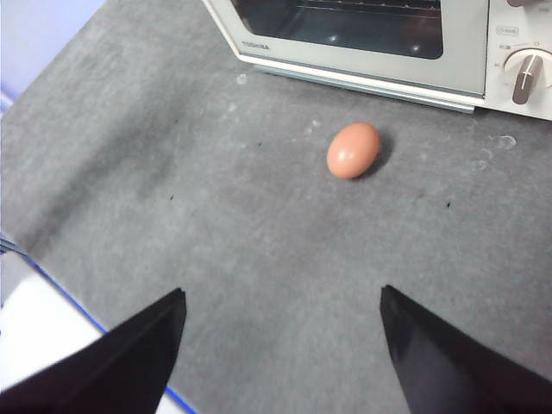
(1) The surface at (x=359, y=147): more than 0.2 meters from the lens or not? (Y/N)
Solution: Y
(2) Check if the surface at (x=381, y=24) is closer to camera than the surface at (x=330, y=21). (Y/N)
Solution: Y
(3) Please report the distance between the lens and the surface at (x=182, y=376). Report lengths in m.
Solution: 0.352 meters
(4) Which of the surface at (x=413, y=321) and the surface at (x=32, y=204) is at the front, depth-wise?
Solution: the surface at (x=413, y=321)
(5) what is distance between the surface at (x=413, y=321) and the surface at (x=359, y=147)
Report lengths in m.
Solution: 0.273 meters
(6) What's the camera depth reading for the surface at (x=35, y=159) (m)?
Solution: 0.610 meters
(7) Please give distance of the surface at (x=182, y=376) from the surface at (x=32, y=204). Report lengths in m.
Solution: 0.371 meters
